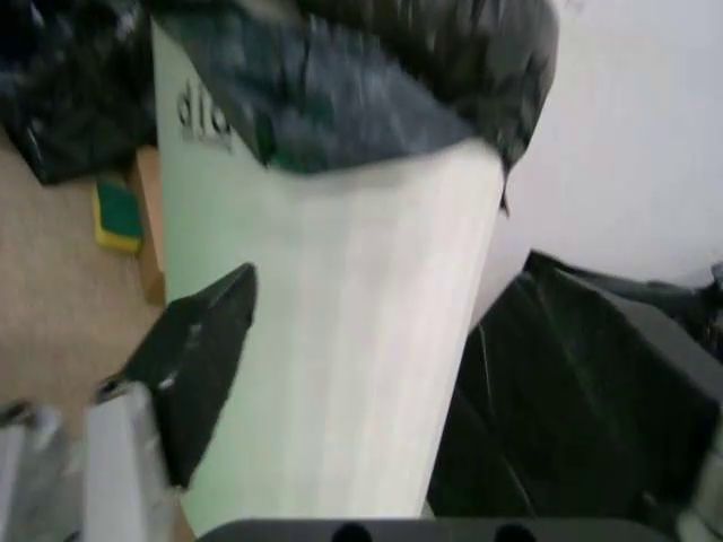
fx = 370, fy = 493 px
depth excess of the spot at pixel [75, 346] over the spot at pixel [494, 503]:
2.8 inches
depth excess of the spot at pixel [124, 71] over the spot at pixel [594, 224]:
9.3 inches
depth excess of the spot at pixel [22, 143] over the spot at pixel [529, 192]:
3.6 inches
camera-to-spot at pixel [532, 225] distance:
18.9 inches
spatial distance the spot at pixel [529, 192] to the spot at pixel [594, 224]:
3.4 inches
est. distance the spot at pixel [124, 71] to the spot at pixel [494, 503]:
31.4 inches
